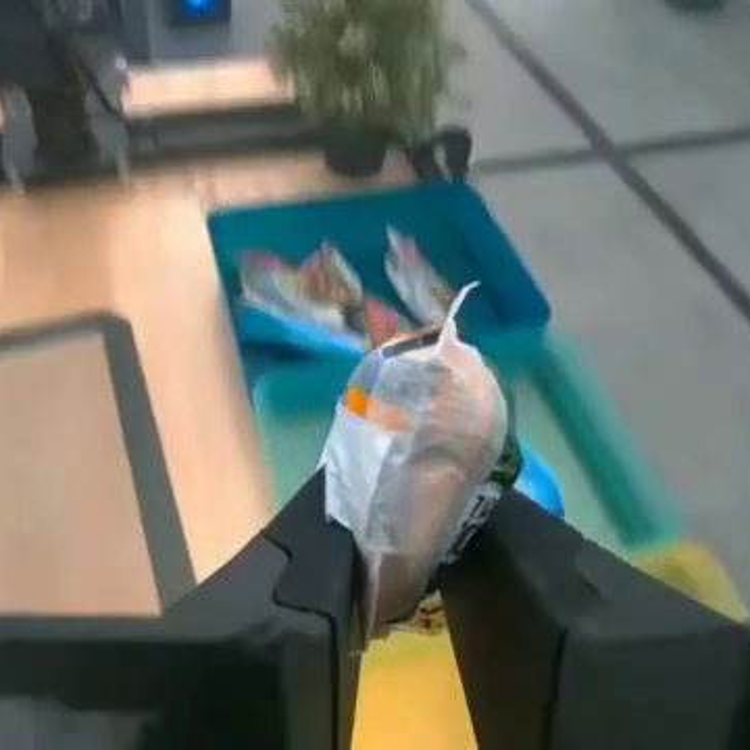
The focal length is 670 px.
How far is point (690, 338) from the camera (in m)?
1.787
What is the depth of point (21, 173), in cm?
66.7
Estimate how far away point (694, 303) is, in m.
1.868
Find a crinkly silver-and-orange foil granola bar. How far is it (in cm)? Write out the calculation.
Position in the image: (415, 469)
Edges: (326, 484), (509, 435)
Size in pixels = √((509 − 326)² + (484 − 435)²) = 189 px
Real size ≈ 2.2 cm
Distance = focal length × real size ÷ size in pixels = 670 × 2.2 ÷ 189 = 7.8 cm
